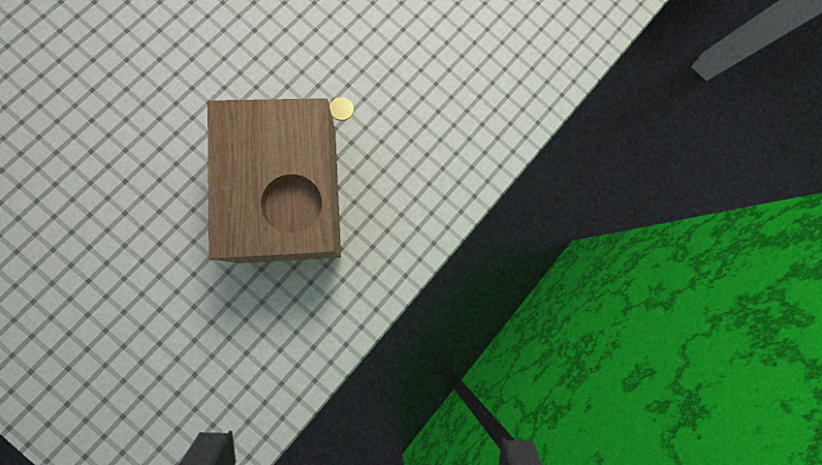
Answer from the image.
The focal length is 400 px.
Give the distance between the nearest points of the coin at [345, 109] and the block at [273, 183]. 0.5 inches.
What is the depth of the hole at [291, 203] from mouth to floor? 0.6 inches.
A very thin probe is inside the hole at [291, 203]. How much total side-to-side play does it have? 1.8 inches.
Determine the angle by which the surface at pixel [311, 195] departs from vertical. 90°.
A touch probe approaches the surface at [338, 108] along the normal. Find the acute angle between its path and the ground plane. 90°.
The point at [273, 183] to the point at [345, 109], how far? 4.9 inches.
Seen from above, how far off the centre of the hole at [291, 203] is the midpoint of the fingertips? 5.0 inches.
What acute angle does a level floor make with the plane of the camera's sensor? 9°.
